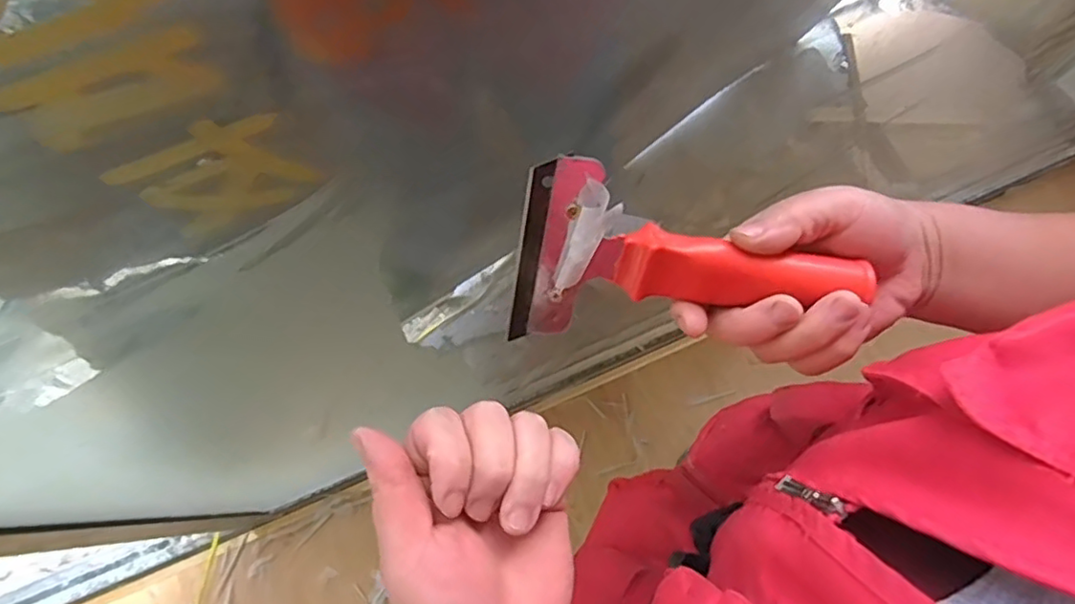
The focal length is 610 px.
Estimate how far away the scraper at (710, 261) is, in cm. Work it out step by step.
Edge pixels: (512, 304), (872, 266)
Physical span ≈ 16.8 cm
Span in pixels = √((872 - 512)² + (304 - 266)²) = 362 px
Distance = focal length · physical span / span in pixels = 610 · 16.8 / 362 = 28.3 cm
